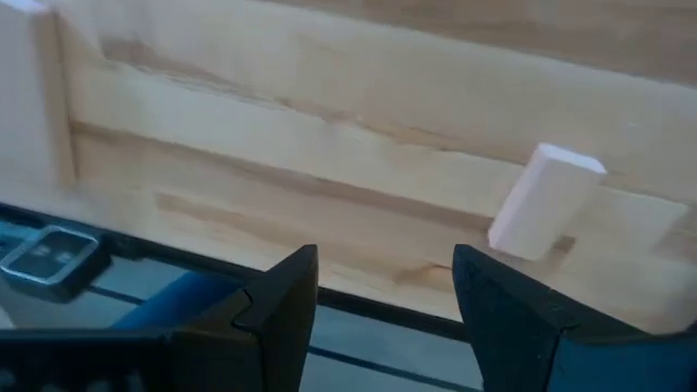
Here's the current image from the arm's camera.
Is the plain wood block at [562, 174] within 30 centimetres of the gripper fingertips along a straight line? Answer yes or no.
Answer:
Yes.
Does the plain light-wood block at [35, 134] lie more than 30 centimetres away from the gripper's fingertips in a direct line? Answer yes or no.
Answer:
No.
